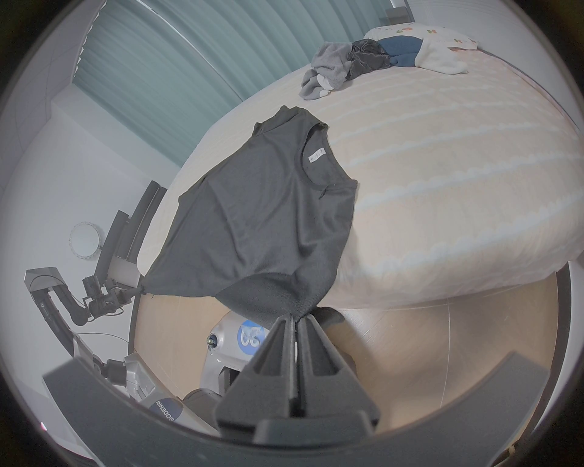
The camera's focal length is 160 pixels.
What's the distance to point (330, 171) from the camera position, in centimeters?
22.0 centimeters

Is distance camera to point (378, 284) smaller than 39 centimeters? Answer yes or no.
Yes

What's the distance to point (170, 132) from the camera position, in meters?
1.697 meters

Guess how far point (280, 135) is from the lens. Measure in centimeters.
33.3 centimeters

